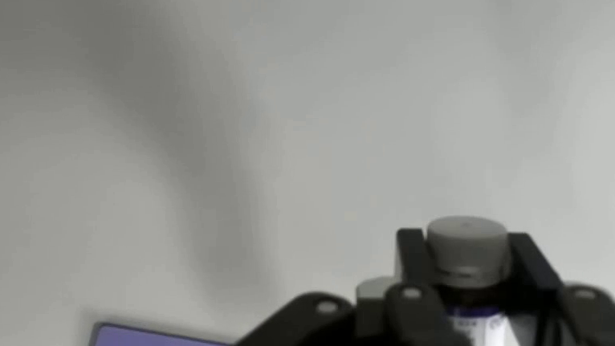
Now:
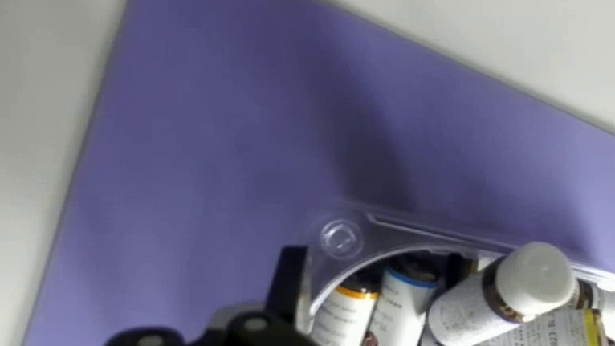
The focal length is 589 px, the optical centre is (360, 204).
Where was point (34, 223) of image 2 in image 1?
out of view
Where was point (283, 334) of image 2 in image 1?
on the gripper
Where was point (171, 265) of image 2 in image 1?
out of view
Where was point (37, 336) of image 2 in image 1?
out of view
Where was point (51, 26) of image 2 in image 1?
out of view
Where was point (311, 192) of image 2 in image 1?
out of view
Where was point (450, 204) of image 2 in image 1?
out of view
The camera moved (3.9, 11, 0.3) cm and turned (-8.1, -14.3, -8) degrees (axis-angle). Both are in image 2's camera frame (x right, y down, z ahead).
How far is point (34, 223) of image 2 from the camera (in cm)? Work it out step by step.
Match in image 1: out of view, so can't triangulate
Depth: about 25.7 cm
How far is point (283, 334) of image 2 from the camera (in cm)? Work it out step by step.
Match in image 1: it moves with the camera, so can't triangulate
Depth: about 11.3 cm
